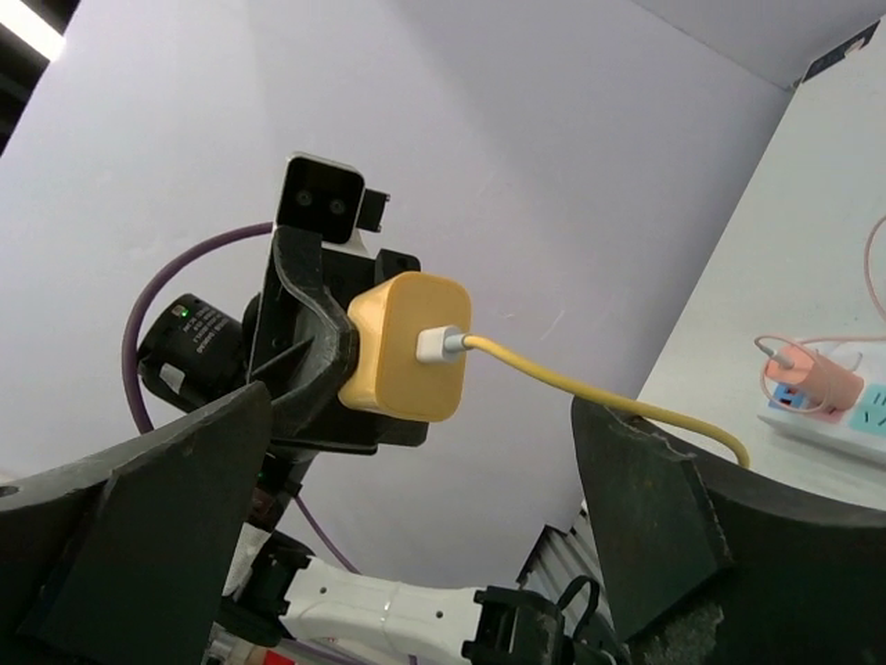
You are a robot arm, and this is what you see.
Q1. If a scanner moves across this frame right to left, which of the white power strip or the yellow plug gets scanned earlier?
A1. The white power strip

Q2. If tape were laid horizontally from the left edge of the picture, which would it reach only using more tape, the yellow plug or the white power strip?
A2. The white power strip

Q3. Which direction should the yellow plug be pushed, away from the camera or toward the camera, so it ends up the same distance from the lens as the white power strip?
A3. Away from the camera

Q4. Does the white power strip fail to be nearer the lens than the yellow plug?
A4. Yes

